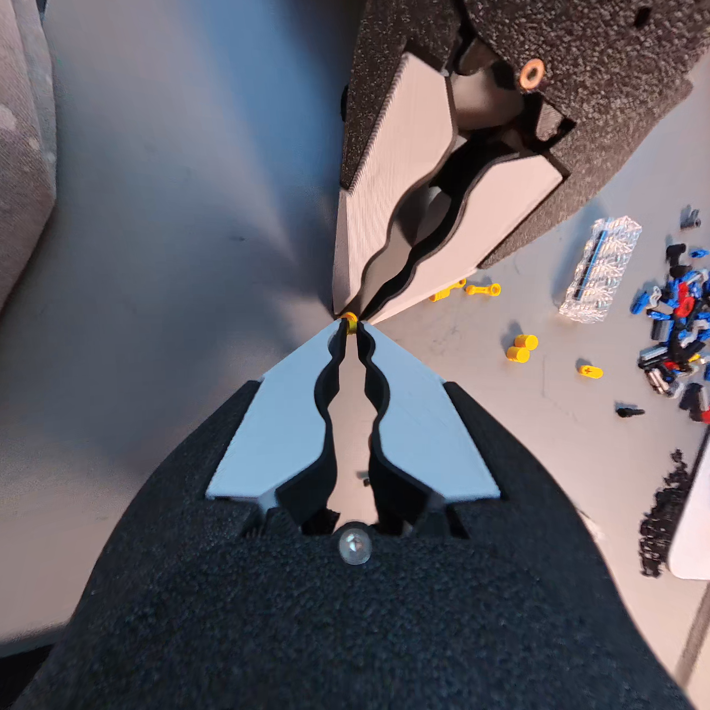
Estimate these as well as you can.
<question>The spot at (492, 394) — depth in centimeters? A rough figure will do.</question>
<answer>20 centimeters</answer>
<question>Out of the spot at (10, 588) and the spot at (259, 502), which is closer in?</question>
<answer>the spot at (259, 502)</answer>
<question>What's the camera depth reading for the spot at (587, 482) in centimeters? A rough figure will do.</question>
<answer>24 centimeters</answer>
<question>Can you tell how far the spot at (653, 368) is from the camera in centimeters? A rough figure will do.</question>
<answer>23 centimeters</answer>
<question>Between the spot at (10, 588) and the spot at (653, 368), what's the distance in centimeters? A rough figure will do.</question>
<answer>42 centimeters</answer>
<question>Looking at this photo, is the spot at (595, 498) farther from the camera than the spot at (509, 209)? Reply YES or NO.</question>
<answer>YES</answer>
